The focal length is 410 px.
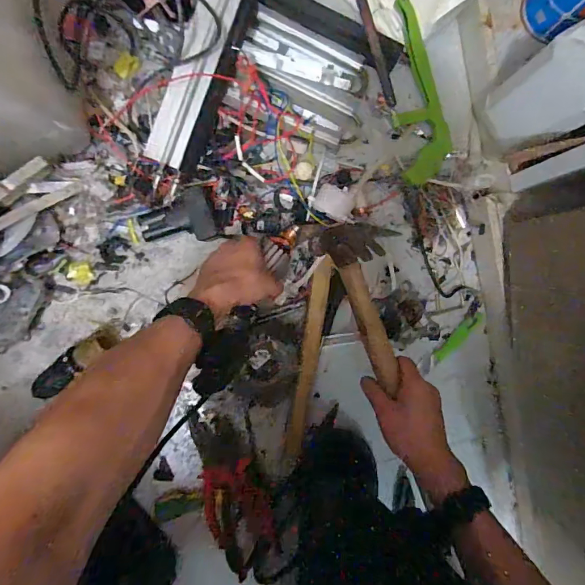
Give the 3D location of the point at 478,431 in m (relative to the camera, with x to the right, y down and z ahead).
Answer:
(0.316, 0.232, 0.682)

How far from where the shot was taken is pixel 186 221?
59.6 cm

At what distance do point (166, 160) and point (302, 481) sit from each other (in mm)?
515

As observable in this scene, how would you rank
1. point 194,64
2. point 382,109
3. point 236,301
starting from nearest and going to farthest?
point 236,301, point 194,64, point 382,109

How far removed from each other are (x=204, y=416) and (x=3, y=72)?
515 millimetres

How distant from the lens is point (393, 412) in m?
0.503

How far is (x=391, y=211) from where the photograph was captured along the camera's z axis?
645mm

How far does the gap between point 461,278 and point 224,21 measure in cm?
52.4

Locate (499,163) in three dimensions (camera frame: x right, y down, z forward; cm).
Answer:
(32.5, -20.2, 59.0)

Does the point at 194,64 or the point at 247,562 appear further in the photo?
the point at 247,562

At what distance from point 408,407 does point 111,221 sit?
1.605 feet

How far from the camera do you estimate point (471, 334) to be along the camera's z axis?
67.3 cm

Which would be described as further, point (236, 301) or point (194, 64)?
point (194, 64)

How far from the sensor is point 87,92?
0.596 m

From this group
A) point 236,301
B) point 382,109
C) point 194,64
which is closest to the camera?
point 236,301

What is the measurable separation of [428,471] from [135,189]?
1.776ft

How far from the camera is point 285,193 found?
24.41 inches

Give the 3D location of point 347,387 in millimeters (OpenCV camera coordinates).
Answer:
(90, 146, 650)

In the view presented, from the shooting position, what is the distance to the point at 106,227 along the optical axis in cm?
62.6

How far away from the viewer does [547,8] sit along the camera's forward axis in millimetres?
540

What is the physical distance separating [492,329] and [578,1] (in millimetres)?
497

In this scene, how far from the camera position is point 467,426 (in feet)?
2.257

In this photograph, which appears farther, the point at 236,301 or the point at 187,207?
the point at 187,207
